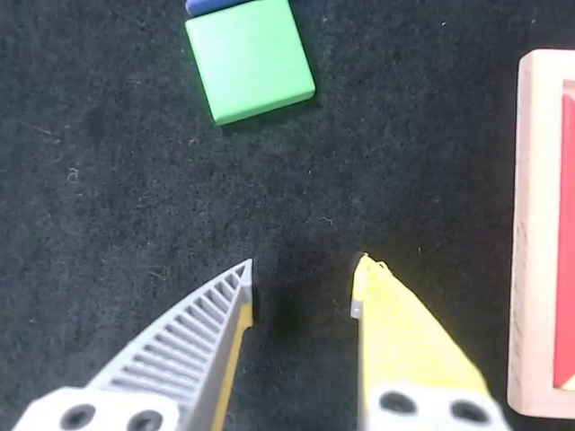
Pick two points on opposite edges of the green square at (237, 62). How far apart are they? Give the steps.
Real size: about 3.8 cm
Opposite edges: (199, 74), (300, 43)
Apparent size = sqrt((300 - 199)^2 + (74 - 43)^2) = 106 px
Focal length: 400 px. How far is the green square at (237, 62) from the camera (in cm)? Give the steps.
Distance = focal length * real size / apparent size = 400 * 3.8 / 106 = 14.3 cm
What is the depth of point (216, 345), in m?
0.098
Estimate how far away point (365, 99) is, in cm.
15.7
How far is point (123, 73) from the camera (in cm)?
16.2
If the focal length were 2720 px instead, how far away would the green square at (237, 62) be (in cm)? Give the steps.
Distance = focal length * real size / apparent size = 2720 * 3.8 / 106 = 97.5 cm
